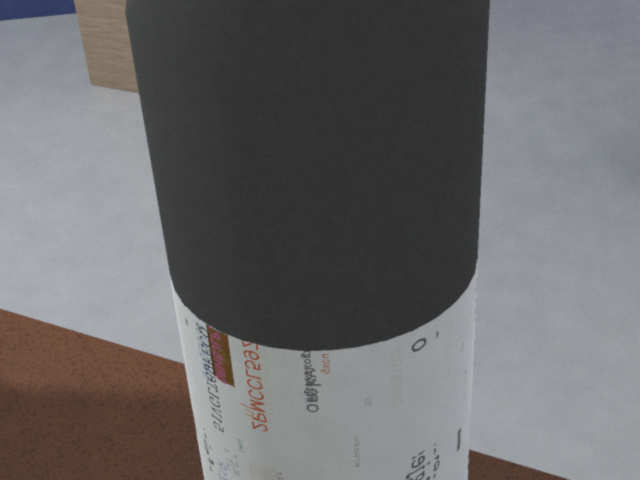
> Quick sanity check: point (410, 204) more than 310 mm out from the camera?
No
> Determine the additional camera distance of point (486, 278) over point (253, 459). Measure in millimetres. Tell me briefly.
It's 1289 mm farther away.
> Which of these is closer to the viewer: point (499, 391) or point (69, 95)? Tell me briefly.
Point (499, 391) is closer.
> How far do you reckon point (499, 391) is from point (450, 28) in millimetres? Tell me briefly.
1190 mm or so.
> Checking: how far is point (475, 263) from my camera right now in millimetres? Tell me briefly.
Roughly 270 mm.
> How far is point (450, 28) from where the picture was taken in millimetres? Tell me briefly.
Its depth is about 214 mm.
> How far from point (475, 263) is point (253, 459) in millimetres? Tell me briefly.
About 83 mm, straight-line.
